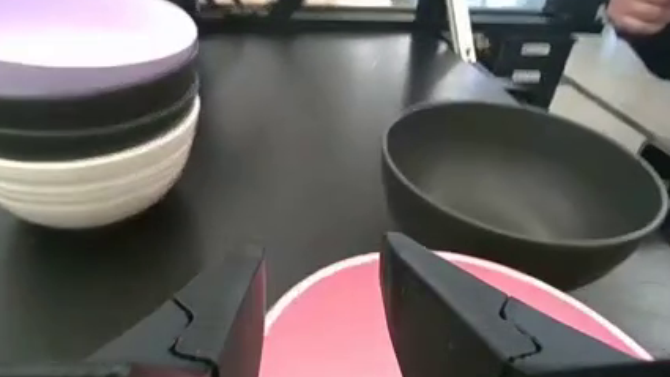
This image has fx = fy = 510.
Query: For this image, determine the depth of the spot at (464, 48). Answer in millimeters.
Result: 676 mm
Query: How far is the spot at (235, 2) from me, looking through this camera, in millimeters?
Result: 714 mm
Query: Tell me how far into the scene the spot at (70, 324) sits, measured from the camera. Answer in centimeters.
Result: 25.5 cm
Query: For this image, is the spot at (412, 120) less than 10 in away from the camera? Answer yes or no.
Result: No
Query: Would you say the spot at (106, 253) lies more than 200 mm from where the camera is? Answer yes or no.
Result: Yes
